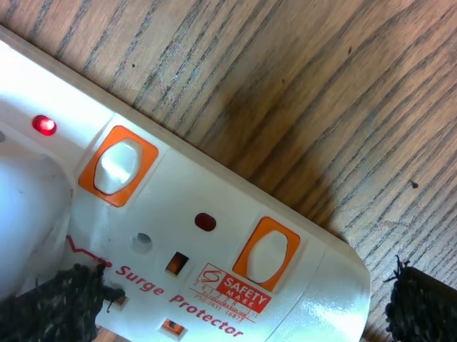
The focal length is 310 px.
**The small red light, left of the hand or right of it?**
Left.

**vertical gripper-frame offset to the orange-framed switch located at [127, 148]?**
38 mm up.

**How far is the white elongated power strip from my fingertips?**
8 mm.

